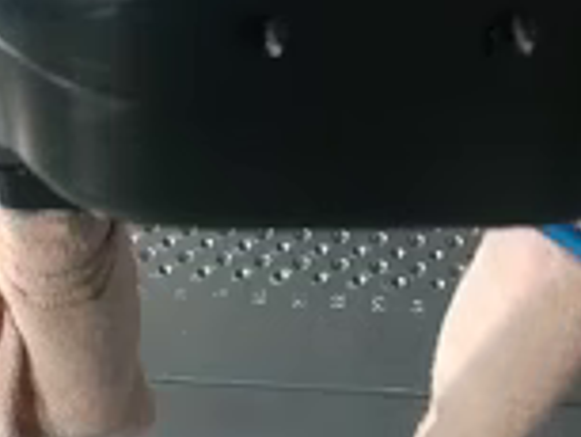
Operator: how far between the surface at x=260, y=427 and the surface at x=408, y=404
Options: 72 millimeters | 9 millimeters | 18 millimeters | 36 millimeters
Robot: 72 millimeters
Operator: What's the 3D distance the surface at x=225, y=419 to the surface at x=275, y=393?
Options: 28 millimeters | 54 millimeters | 103 millimeters | 15 millimeters
Robot: 28 millimeters
Operator: From this vantage point, how far off is the surface at x=263, y=416?
Options: 1108 millimeters | 1593 millimeters | 535 millimeters | 770 millimeters
Robot: 535 millimeters
Operator: Can you measure the surface at x=324, y=355 to the surface at x=263, y=416?
Options: 222 millimeters | 48 millimeters | 22 millimeters | 103 millimeters
Robot: 48 millimeters
Operator: Could you estimate how far the surface at x=225, y=419 is from the camera?
Options: 899 millimeters | 533 millimeters | 316 millimeters
Robot: 533 millimeters
